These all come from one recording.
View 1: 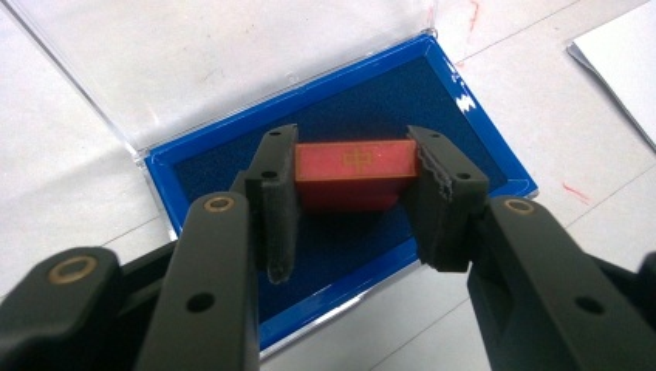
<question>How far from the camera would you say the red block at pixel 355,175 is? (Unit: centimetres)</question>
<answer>8.1 centimetres, roughly.</answer>
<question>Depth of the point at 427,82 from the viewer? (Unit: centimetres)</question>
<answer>Depth: 14.6 centimetres.</answer>
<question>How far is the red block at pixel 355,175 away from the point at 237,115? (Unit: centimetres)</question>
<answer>That's roughly 7.1 centimetres.</answer>
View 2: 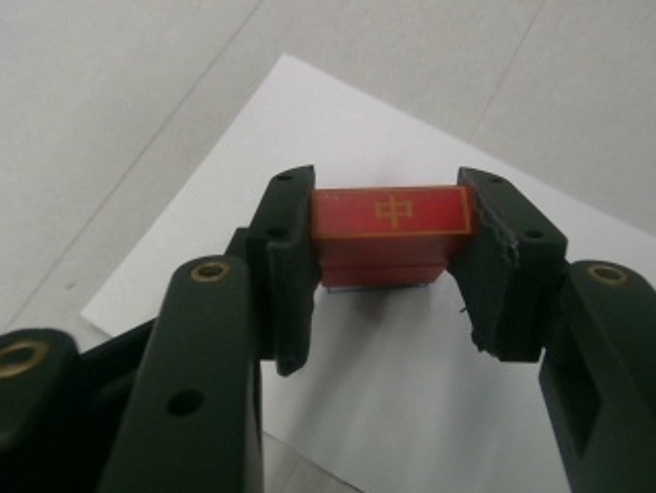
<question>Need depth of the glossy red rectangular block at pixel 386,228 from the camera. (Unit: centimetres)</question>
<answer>8.0 centimetres from the camera.</answer>
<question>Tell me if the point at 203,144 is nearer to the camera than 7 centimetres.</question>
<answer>no</answer>
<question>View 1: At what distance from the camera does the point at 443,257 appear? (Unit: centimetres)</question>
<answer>8.4 centimetres, roughly.</answer>
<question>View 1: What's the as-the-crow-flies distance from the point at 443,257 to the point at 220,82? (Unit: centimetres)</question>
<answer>Close to 12.3 centimetres.</answer>
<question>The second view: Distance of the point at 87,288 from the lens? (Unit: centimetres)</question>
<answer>Its depth is about 13.6 centimetres.</answer>
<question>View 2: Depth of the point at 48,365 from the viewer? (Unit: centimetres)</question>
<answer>5.9 centimetres from the camera.</answer>
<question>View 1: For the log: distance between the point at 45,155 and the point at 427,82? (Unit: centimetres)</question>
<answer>Best guess: 16.4 centimetres.</answer>
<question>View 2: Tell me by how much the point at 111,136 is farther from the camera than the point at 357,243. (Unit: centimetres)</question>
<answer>The gap is 6.8 centimetres.</answer>
